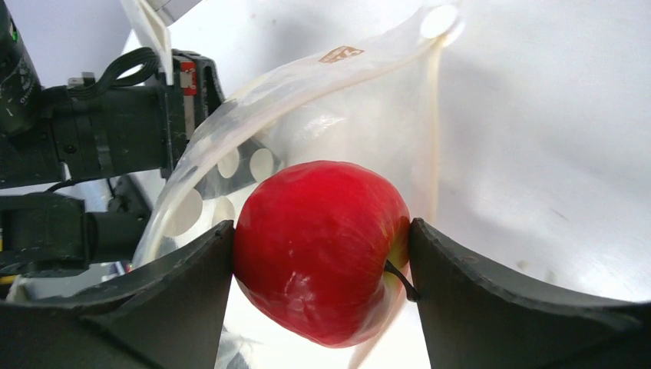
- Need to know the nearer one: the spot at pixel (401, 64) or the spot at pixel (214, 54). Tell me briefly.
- Should be the spot at pixel (401, 64).
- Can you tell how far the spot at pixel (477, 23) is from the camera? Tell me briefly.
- Around 8.9 inches.
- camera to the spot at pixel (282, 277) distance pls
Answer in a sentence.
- I'd say 4.4 inches.
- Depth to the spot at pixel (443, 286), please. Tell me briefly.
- Looks like 4.1 inches.
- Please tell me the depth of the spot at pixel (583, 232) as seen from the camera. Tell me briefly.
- 7.3 inches from the camera.
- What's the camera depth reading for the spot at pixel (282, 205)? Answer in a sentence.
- It's roughly 4.6 inches from the lens.
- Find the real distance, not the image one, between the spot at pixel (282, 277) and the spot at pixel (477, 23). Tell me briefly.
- approx 8.6 inches
